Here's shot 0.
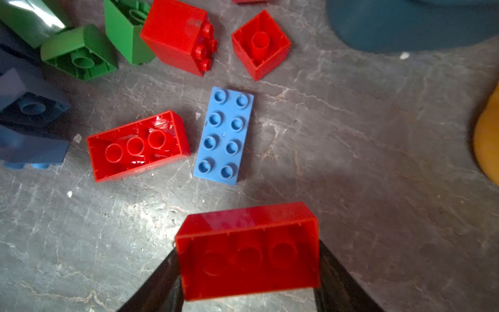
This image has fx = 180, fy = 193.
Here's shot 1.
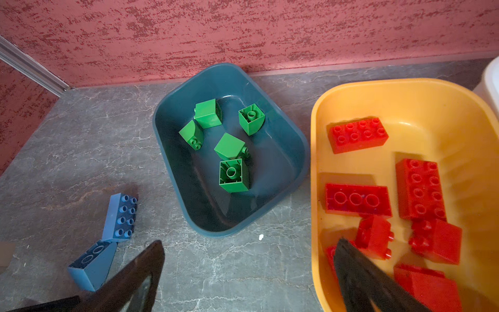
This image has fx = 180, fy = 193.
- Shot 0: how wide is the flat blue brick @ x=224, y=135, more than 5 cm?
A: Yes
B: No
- B
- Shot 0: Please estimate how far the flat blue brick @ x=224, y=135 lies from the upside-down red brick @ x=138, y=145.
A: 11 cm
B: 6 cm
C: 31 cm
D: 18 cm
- B
